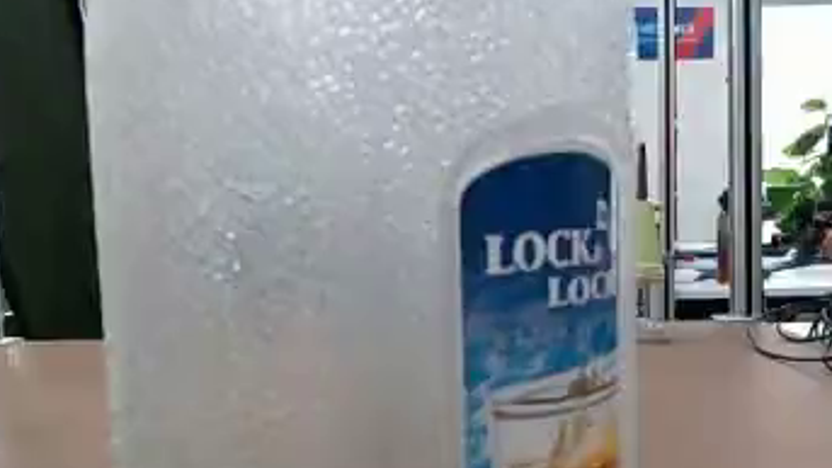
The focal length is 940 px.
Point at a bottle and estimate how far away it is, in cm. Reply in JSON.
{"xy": [360, 37], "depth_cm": 12.0}
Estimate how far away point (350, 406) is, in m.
0.13
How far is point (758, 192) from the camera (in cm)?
140.4
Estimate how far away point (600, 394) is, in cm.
14.1
